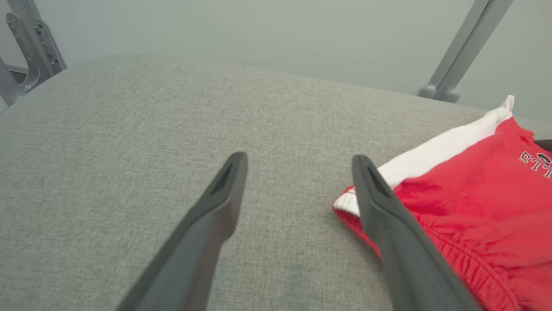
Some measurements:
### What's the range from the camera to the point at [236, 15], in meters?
0.546 meters

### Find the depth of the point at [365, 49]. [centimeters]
56.0 centimeters

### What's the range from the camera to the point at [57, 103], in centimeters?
25.4 centimeters

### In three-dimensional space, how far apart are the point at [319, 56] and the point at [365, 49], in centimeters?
10.1 centimeters

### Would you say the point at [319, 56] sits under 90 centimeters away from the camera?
Yes

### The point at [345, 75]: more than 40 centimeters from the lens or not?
Yes

